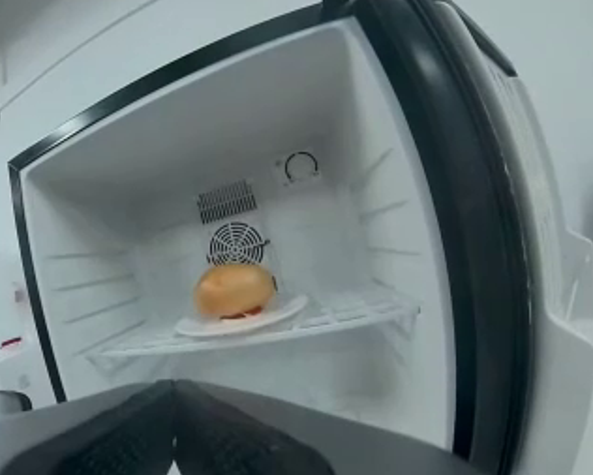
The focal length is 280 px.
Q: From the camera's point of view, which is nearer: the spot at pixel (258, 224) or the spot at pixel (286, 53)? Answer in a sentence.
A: Between the spot at pixel (258, 224) and the spot at pixel (286, 53), the one that comes first in depth is the spot at pixel (286, 53).
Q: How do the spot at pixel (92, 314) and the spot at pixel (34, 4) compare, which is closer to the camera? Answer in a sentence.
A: Between the spot at pixel (92, 314) and the spot at pixel (34, 4), the one more in the foreground is the spot at pixel (92, 314).
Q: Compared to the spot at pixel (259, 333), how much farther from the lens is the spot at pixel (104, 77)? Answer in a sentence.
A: The extra depth of the spot at pixel (104, 77) over the spot at pixel (259, 333) is 61.0 cm.
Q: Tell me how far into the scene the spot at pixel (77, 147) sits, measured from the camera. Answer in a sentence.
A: The camera depth at the spot at pixel (77, 147) is 22.5 cm.
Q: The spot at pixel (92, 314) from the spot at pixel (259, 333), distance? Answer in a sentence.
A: The vector from the spot at pixel (92, 314) to the spot at pixel (259, 333) has a length of 22.0 cm.
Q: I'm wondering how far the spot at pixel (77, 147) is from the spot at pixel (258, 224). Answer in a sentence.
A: Between the spot at pixel (258, 224) and the spot at pixel (77, 147), the distance is 26.6 cm.
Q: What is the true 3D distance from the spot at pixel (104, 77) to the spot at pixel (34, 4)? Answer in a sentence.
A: Measured point to point, the spot at pixel (104, 77) and the spot at pixel (34, 4) are 90.3 cm apart.
